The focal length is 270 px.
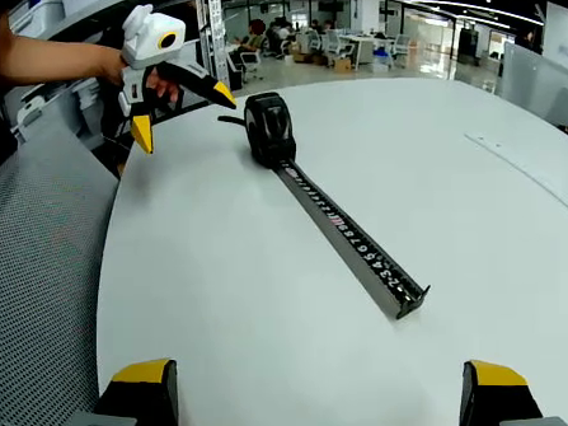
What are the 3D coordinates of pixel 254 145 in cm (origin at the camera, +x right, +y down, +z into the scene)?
(-4.0, -9.0, 35.1)

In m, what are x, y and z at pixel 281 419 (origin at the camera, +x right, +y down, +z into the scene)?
(-0.006, 0.118, 0.122)

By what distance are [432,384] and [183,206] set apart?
293mm

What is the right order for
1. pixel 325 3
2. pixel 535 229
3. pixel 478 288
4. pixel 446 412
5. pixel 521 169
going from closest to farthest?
pixel 446 412
pixel 478 288
pixel 535 229
pixel 521 169
pixel 325 3

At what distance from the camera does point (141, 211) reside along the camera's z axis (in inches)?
12.07

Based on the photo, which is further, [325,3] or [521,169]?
[325,3]

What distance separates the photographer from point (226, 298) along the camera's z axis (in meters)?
0.193

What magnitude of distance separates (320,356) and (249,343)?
48 millimetres

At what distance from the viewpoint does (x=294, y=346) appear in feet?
0.517

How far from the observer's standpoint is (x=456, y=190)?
252mm

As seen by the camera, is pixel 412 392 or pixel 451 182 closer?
pixel 412 392

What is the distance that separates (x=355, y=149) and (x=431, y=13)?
252.07 inches

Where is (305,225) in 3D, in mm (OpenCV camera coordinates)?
(19, 12, 243)

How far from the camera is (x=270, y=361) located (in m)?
0.151

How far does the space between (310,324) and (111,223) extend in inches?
11.22

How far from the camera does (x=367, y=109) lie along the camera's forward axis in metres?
0.478

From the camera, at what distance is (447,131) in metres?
0.372

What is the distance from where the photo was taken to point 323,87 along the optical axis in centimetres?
65.8

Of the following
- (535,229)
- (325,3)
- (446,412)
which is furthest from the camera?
(325,3)

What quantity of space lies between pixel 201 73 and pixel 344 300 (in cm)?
34.9

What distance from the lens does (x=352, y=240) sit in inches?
8.24

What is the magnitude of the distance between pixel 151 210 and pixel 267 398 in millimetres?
256

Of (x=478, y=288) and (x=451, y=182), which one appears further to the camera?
(x=451, y=182)
